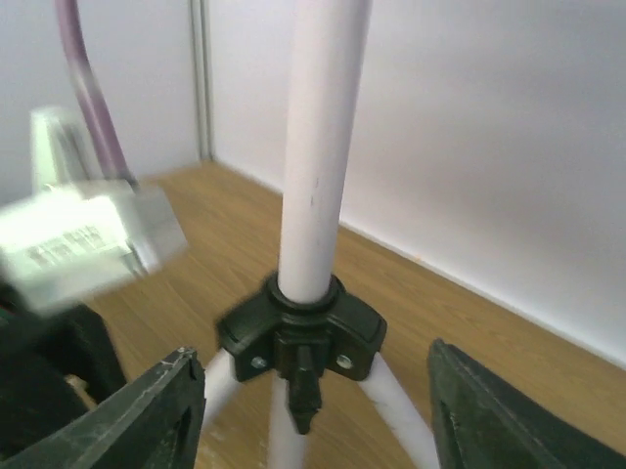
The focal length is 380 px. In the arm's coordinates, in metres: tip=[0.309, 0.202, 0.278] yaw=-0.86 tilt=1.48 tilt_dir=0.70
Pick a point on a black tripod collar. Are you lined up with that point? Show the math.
Black tripod collar: pixel (298, 333)
Where the gripper would land, going straight down: below the picture
Error right in the picture ≈ -0.004 m
Error up in the picture ≈ 0.034 m
Picture right, in the arm's axes = (cos(yaw), sin(yaw)) = (cos(-0.86), sin(-0.86)) = (0.652, -0.758)
Picture up, in the arm's axes = (-sin(yaw), cos(yaw)) = (0.758, 0.652)
Move = error right * picture right + error up * picture up = -0.004 * (0.652, -0.758) + 0.034 * (0.758, 0.652) = (0.023, 0.025) m
New position = tip + move = (0.309, 0.202) + (0.023, 0.025) = (0.332, 0.227) m
Distance to move = sqrt(0.023^2 + 0.025^2) = 0.034 m
Lined up (within 0.02 m)? 0.034 >= 0.02, so no
